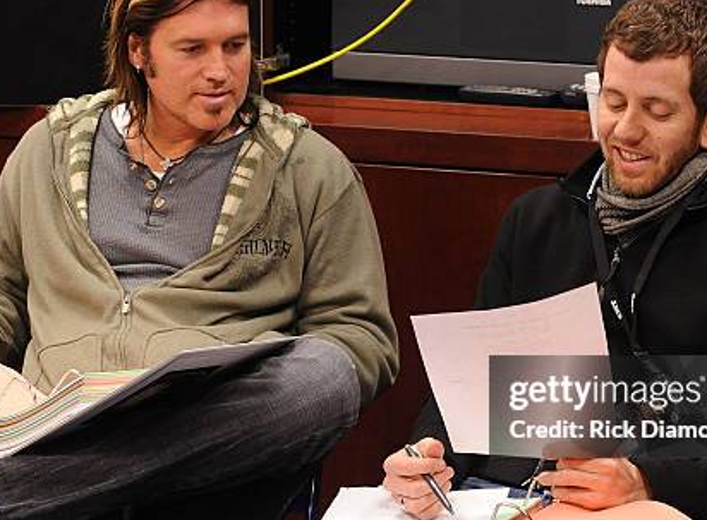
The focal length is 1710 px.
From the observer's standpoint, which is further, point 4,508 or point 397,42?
point 397,42

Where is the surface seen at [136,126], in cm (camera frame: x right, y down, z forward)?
(-32, -20, 254)

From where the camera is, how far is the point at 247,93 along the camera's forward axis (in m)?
2.55

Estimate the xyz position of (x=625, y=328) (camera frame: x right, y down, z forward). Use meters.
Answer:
(0.34, 0.09, 2.11)

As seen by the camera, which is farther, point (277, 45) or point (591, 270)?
point (277, 45)

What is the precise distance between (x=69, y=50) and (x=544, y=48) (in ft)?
2.83

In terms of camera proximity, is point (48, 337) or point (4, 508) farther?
point (48, 337)

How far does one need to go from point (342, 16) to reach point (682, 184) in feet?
4.24

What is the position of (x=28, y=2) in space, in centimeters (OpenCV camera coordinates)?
(-56, -44, 297)

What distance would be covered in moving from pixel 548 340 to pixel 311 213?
64 centimetres

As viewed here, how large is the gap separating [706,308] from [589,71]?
1.12 metres

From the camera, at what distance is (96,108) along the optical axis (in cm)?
257

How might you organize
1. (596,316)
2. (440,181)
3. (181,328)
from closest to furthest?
(596,316) → (181,328) → (440,181)

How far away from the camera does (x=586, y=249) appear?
2.20 meters

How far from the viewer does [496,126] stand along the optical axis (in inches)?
118

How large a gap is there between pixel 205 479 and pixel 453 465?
31 centimetres

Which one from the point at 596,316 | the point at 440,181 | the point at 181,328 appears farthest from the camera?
the point at 440,181

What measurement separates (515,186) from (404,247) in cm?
23

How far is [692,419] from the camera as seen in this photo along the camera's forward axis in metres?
2.04

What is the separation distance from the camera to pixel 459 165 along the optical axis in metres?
2.95

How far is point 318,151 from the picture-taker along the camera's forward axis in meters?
2.50

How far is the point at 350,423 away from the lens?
227 cm

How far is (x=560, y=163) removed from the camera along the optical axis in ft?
9.48
